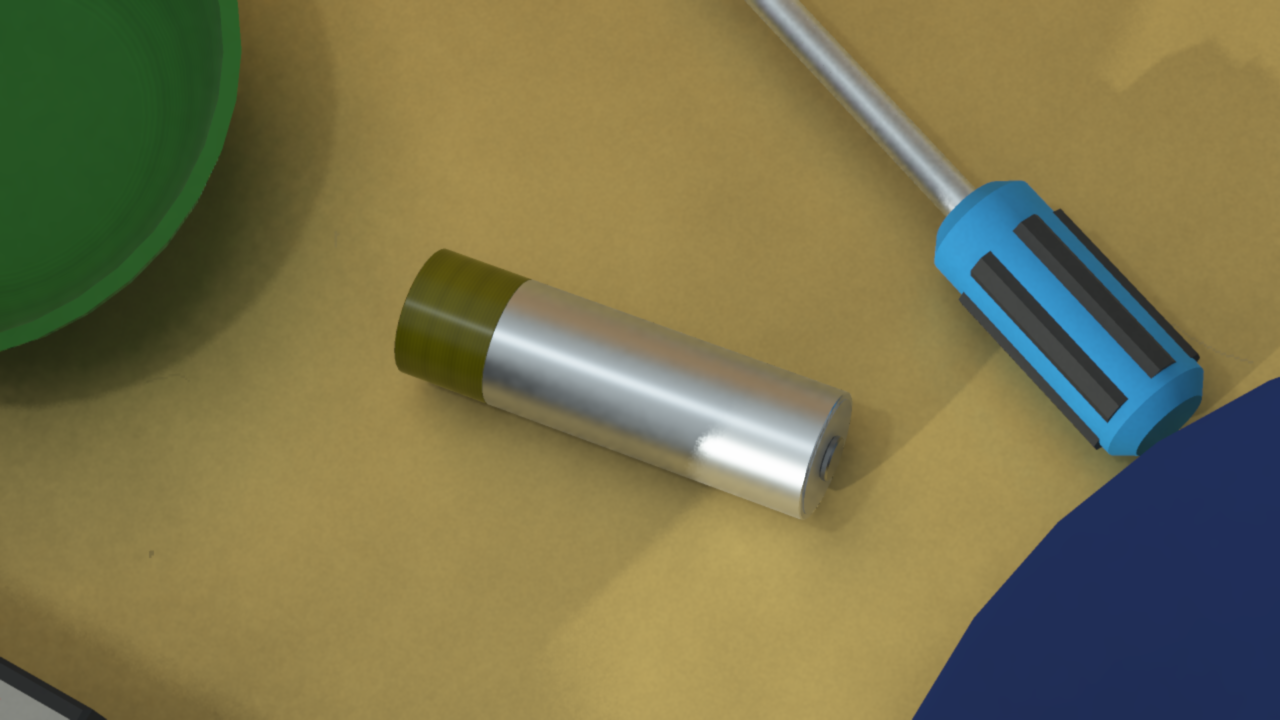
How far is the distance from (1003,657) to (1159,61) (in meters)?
0.108

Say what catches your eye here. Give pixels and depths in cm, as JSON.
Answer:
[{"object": "battery", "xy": [623, 382], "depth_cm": 52.8}]

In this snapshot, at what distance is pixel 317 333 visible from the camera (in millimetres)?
561

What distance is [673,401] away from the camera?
1.726ft

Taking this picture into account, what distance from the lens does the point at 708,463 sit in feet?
1.728

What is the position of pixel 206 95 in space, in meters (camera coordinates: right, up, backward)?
(-0.071, 0.043, -0.559)

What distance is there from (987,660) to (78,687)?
14.8 cm

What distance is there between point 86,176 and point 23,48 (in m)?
0.027

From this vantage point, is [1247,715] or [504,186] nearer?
[1247,715]

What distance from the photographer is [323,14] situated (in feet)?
1.900

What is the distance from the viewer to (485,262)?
1.839ft

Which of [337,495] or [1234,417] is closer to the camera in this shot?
[1234,417]

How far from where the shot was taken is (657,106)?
0.564 meters

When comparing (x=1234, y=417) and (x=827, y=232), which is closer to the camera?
(x=1234, y=417)

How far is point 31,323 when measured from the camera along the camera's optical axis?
53.9cm

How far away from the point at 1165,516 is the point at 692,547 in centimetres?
7.7

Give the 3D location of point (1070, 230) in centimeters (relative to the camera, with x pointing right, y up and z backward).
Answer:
(6.7, 2.0, -53.1)

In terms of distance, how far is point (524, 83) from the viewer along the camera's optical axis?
56.9 centimetres
